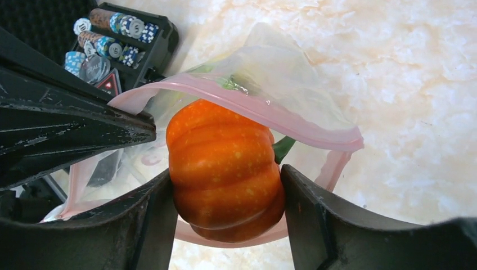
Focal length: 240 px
How broad is the orange pumpkin?
A) 5.0 cm
B) 9.3 cm
C) 17.3 cm

A) 5.0 cm

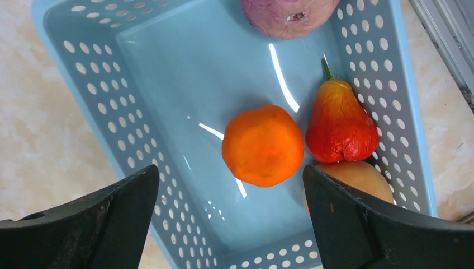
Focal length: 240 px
How broad is the orange?
A) 6.8 cm
B) 4.3 cm

A) 6.8 cm

